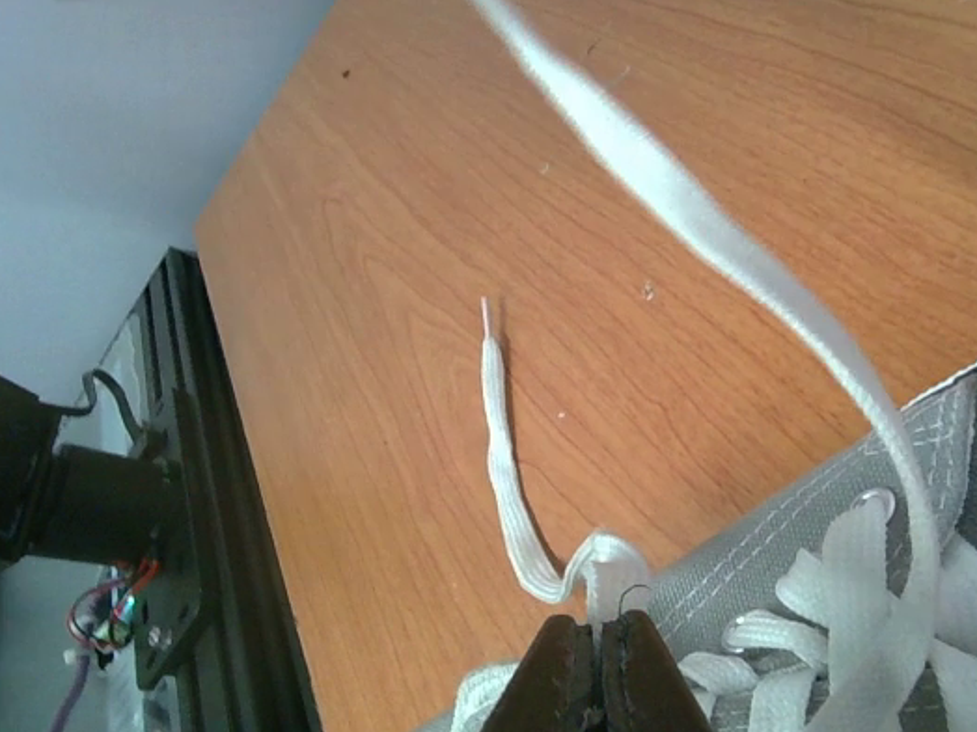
left or right the shoe at 929,645:
right
the shoe at 929,645 distance to camera:
10.6 cm
